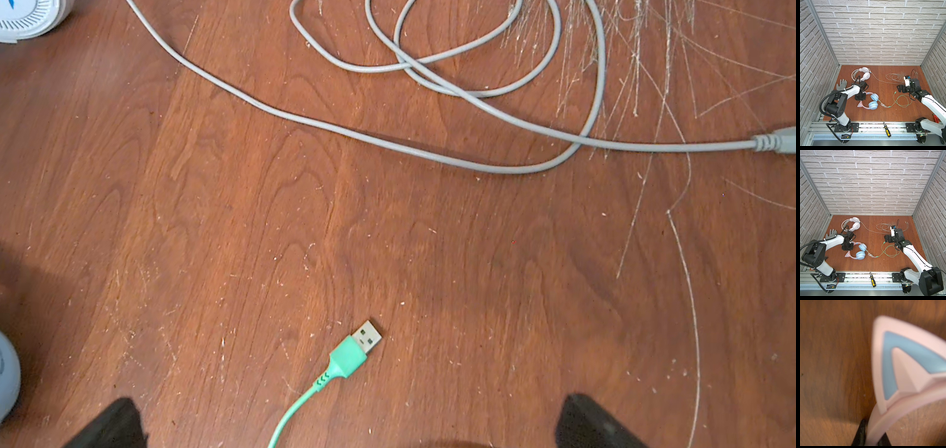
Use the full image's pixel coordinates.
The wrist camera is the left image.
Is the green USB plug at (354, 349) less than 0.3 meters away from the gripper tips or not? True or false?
True.
